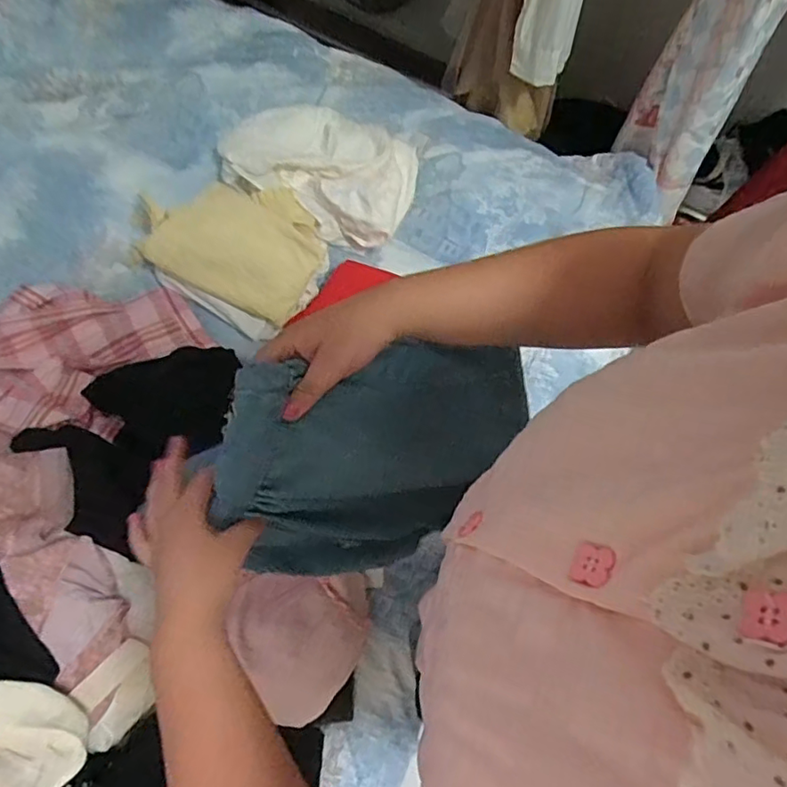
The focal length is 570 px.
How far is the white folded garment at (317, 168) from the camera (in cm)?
96.5
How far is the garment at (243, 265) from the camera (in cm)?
90.0
